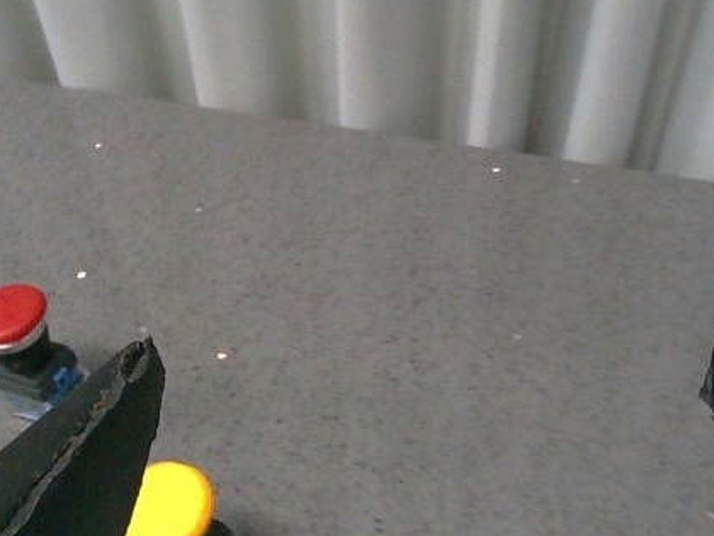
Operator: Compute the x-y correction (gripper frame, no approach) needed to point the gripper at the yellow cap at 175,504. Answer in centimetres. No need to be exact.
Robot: It's 8 centimetres left and 15 centimetres down.
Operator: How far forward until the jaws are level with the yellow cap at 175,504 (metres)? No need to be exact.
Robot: 0.08 metres in the pointing direction.
